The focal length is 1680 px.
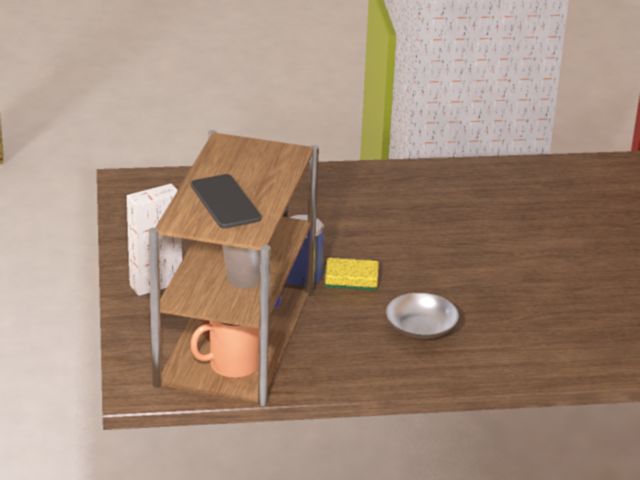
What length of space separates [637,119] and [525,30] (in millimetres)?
482

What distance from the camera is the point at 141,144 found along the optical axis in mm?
4714

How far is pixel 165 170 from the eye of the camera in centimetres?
331.8

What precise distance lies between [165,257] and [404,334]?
1.452 ft

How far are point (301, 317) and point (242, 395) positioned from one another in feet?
0.82

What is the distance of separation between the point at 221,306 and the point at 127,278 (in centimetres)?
38.0

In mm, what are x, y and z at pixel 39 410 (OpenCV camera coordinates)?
(-619, 377, 3703)

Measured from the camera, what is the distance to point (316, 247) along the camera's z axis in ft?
9.68

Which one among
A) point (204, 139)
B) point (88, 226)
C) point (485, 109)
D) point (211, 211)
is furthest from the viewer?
point (204, 139)

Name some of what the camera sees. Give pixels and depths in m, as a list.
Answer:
- mug (229, 348): 2.721 m
- box (139, 224): 2.872 m

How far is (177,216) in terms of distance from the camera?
8.567 ft

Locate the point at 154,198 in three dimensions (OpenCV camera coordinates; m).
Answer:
(-0.283, -0.071, 2.868)

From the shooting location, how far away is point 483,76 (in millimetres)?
3735

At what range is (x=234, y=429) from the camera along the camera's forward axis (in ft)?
12.04

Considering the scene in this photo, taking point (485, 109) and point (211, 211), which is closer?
point (211, 211)

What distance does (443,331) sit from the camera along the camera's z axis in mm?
2837

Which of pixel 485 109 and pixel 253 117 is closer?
pixel 485 109

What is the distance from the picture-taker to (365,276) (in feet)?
9.78
